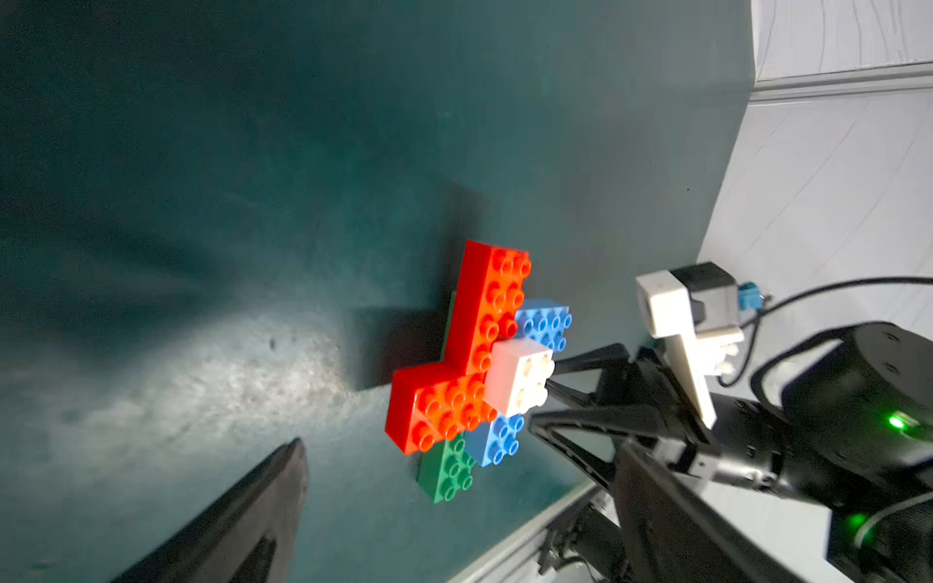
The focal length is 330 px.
Measured at the fingertips, my distance to the blue brick near <490, 440> is 10.4 centimetres.
The axial distance from the jaws to the green lego brick near <445, 468> is 6.6 centimetres.
Relative to where the gripper currently aims, the green lego brick near <445, 468> lies 1.1 centimetres to the left and 9.4 centimetres down.
